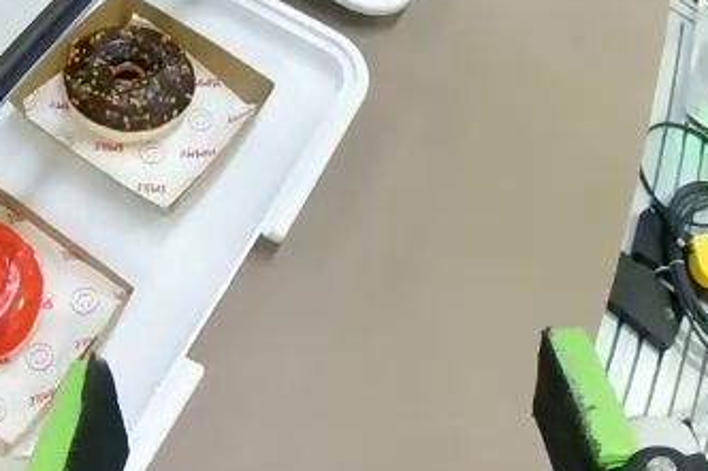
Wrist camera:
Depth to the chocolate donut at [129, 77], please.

55.9 cm

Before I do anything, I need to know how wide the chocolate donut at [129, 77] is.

8.8 cm

